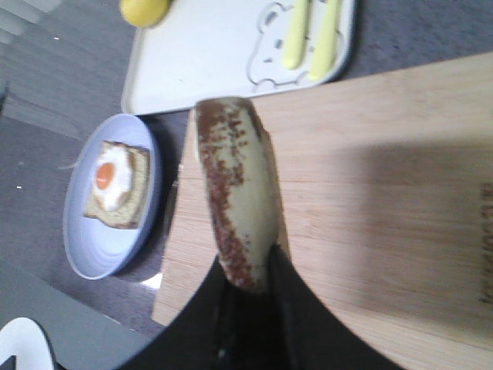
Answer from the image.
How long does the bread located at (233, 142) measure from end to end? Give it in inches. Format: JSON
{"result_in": 2.1}
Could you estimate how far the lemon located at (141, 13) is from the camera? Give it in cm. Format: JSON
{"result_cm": 55.8}
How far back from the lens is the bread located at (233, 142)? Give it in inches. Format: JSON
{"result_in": 3.9}
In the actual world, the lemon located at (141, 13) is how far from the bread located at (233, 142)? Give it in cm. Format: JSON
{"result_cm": 53.3}
